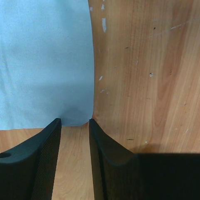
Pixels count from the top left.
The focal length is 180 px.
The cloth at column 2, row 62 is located 7.1 centimeters from the end effector's fingertips.
